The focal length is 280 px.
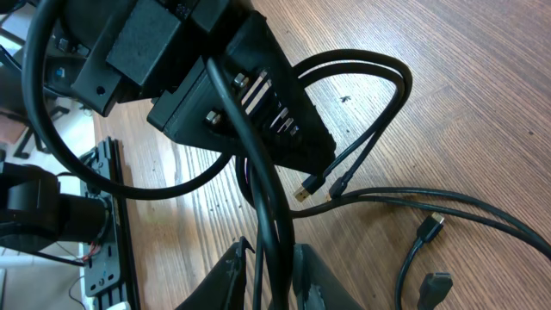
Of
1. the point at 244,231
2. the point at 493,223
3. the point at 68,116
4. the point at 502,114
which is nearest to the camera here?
the point at 493,223

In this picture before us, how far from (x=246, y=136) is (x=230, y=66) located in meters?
0.035

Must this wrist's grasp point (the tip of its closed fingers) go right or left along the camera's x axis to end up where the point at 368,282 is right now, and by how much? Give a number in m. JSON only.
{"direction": "right", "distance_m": 0.090}

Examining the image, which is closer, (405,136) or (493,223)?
(493,223)

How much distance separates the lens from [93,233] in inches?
14.95

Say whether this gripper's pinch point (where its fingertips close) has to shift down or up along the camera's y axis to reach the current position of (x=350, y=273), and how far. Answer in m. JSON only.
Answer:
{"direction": "down", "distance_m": 0.080}

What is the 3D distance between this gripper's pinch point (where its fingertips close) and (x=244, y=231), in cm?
24.5

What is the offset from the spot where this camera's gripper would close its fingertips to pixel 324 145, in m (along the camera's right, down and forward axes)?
(0.026, -0.039, 0.047)

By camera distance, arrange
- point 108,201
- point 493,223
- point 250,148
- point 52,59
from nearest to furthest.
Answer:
point 250,148 → point 493,223 → point 108,201 → point 52,59

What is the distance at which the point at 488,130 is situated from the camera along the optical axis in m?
0.256

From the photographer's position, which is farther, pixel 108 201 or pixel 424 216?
pixel 108 201

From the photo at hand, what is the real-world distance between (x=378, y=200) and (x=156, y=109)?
0.229m

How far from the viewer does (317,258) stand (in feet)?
0.261

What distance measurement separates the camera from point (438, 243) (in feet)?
0.808

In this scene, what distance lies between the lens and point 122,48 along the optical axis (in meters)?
0.091

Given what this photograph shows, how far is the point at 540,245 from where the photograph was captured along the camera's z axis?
8.49 inches

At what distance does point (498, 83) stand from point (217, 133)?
285 mm

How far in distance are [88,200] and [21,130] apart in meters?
2.599

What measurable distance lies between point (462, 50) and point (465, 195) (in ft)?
0.505

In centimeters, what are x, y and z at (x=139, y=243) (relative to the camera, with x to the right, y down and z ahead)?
(-19.0, 12.7, 39.8)

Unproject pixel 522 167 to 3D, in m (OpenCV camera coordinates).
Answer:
(0.214, 0.011, 0.237)

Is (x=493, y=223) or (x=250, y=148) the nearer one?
(x=250, y=148)

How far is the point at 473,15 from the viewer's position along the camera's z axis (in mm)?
295

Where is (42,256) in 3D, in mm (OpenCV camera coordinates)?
(-277, 123, 333)

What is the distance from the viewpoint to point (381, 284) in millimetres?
255

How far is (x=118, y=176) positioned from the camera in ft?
1.477

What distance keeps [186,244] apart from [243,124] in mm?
308
